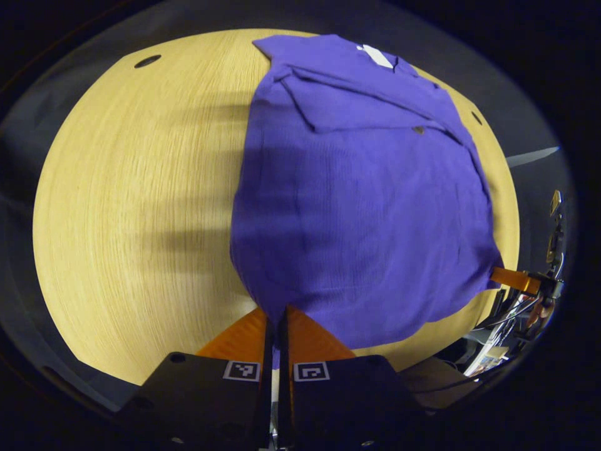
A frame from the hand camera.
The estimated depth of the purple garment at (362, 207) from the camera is 155mm.
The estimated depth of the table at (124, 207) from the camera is 137mm.
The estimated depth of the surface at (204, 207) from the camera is 154mm.
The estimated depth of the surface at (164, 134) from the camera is 146mm.
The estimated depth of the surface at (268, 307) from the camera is 123mm.
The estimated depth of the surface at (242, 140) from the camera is 161mm.
